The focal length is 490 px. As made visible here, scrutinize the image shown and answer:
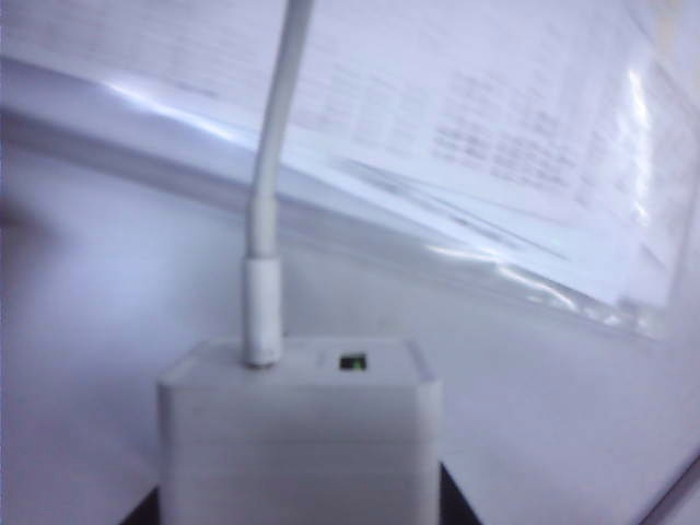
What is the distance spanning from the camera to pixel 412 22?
147 millimetres

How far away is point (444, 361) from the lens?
0.15 meters

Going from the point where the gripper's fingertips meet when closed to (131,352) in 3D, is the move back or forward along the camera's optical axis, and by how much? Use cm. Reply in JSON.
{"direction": "forward", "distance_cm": 4.3}

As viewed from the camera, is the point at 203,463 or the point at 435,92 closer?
the point at 203,463

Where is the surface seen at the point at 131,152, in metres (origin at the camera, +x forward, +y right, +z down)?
(0.137, -0.062, -0.030)

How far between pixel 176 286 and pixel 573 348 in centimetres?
12.6

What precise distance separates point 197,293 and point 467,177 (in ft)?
0.28

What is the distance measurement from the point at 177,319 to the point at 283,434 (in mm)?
81

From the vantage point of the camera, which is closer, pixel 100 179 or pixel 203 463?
pixel 203 463

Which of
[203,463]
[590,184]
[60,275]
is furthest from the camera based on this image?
[590,184]

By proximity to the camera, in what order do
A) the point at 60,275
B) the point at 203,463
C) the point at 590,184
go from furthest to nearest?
the point at 590,184 > the point at 60,275 > the point at 203,463

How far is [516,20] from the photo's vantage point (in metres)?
0.15

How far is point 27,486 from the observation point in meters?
0.13

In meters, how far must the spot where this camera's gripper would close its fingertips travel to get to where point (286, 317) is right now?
0.06

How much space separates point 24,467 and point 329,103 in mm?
128

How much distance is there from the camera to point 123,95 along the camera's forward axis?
0.13 m

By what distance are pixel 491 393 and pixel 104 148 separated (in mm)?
135

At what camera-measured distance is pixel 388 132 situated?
0.14 meters

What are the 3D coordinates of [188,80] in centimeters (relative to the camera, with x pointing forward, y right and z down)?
(13.6, -4.7, -5.0)

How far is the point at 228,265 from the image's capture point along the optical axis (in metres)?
0.14

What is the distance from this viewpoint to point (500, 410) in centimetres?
15.8

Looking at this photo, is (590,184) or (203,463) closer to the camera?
(203,463)

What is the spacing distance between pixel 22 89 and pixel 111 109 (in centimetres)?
2.2

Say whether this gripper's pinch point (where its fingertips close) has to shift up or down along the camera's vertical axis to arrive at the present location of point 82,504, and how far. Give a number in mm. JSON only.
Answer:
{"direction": "down", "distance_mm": 27}

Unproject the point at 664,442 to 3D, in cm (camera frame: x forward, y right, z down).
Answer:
(16.9, 10.4, 6.1)

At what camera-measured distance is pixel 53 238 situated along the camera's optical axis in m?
0.14

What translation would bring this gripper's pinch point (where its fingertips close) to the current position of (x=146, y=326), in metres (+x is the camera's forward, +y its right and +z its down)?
(0.044, -0.050, -0.020)
